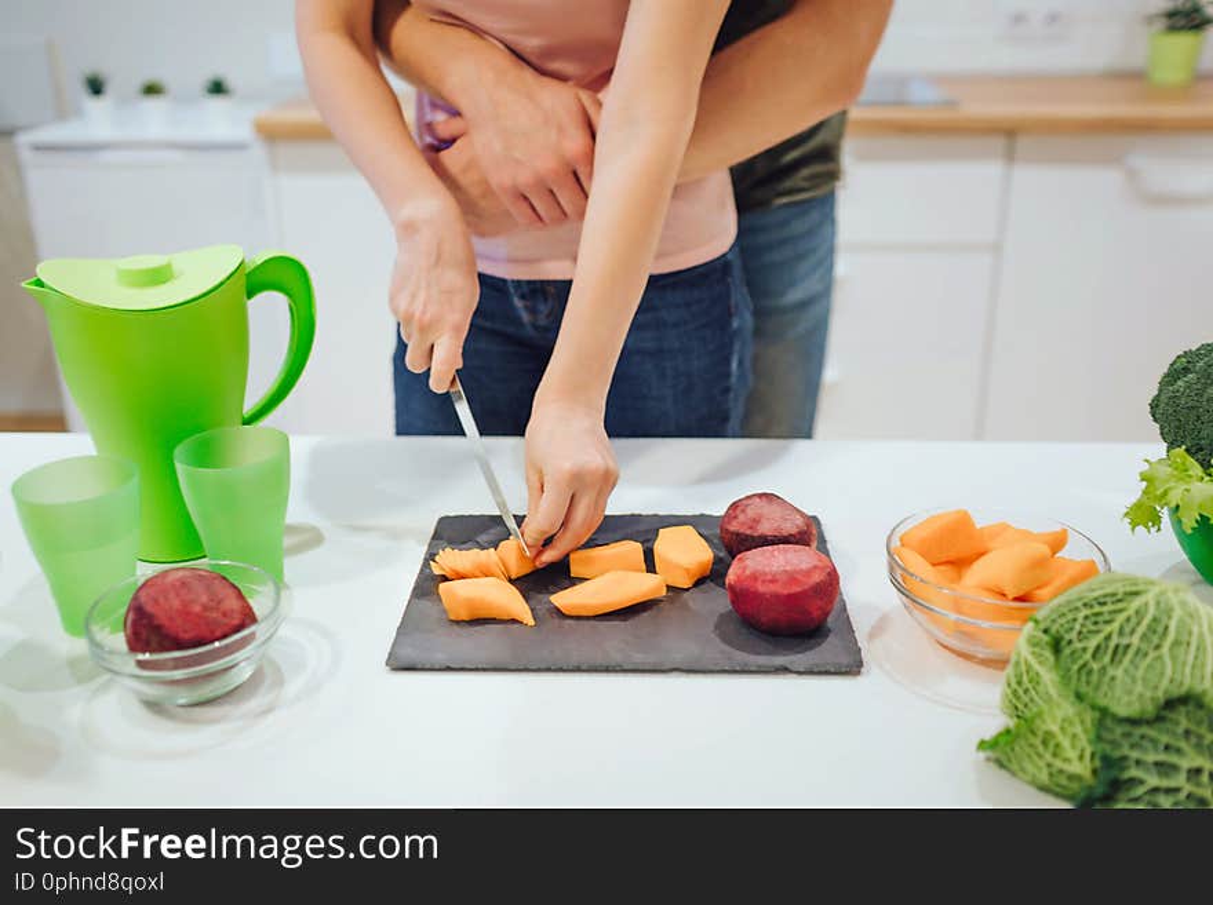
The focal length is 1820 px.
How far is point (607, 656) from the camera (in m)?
1.203
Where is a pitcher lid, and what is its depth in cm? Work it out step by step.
Position in the image: (142, 278)
Edges: (46, 284), (239, 265)
Apparent size = √((239 − 46)² + (284 − 265)²) = 194 px
Physical size ≈ 13.8 cm
Depth = focal length × physical size / apparent size = 1820 × 13.8 / 194 = 129.5 cm
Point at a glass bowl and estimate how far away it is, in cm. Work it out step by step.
Position in the image: (971, 609)
Edges: (907, 612), (1106, 554)
Apparent size = √((1106 − 907)² + (612 − 554)²) = 207 px
Physical size ≈ 13.5 cm
Depth = focal length × physical size / apparent size = 1820 × 13.5 / 207 = 118.7 cm
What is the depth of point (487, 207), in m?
1.546
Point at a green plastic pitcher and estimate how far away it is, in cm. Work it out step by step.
Position in the image: (167, 358)
Edges: (139, 557), (189, 251)
Apparent size = √((189 − 139)² + (557 − 251)²) = 310 px
Physical size ≈ 22.1 cm
Depth = focal length × physical size / apparent size = 1820 × 22.1 / 310 = 129.7 cm
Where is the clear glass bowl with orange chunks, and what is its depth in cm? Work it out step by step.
Position in the image: (984, 573)
Edges: (891, 581), (1106, 562)
Apparent size = √((1106 − 891)² + (581 − 562)²) = 216 px
Physical size ≈ 14.3 cm
Depth = focal length × physical size / apparent size = 1820 × 14.3 / 216 = 120.5 cm
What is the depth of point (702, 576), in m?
1.296
